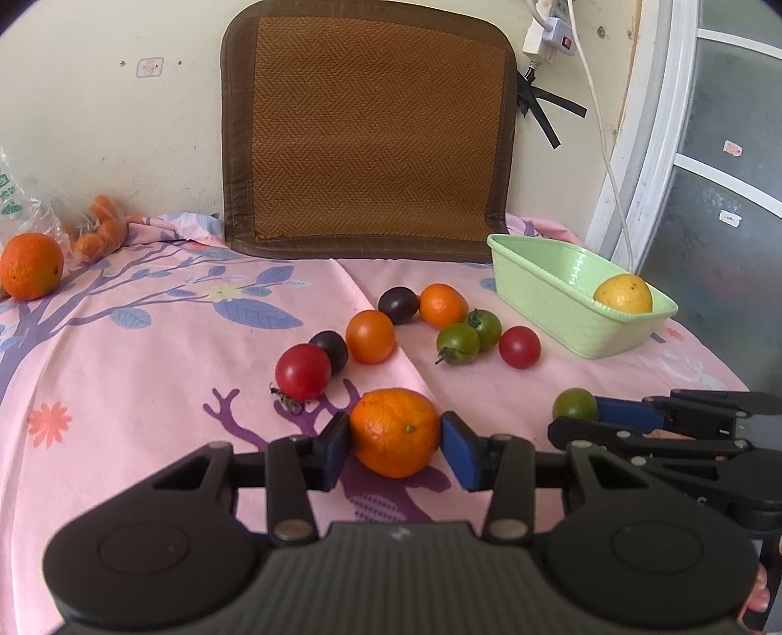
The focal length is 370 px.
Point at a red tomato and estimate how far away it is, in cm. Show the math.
Position in the image: (520, 347)
Edge pixels: (505, 362), (535, 332)
Apparent size = sqrt((535 - 505)^2 + (362 - 332)^2) = 42 px
Actual size ≈ 2.9 cm
Distance from the camera = focal length * actual size / apparent size = 370 * 2.9 / 42 = 25.5 cm
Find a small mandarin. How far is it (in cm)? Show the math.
Position in the image: (442, 305)
Edge pixels: (430, 325), (455, 289)
Apparent size = sqrt((455 - 430)^2 + (325 - 289)^2) = 44 px
Actual size ≈ 3.2 cm
Distance from the camera = focal length * actual size / apparent size = 370 * 3.2 / 44 = 26.9 cm
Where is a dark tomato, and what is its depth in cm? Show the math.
Position in the image: (330, 349)
Edge pixels: (320, 332), (344, 367)
Apparent size = sqrt((344 - 320)^2 + (367 - 332)^2) = 42 px
Actual size ≈ 2.4 cm
Distance from the camera = focal length * actual size / apparent size = 370 * 2.4 / 42 = 21.1 cm
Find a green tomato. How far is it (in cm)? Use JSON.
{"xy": [575, 403], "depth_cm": 18.8}
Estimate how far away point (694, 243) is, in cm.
44.5
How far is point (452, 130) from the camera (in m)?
0.420
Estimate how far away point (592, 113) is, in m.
0.490
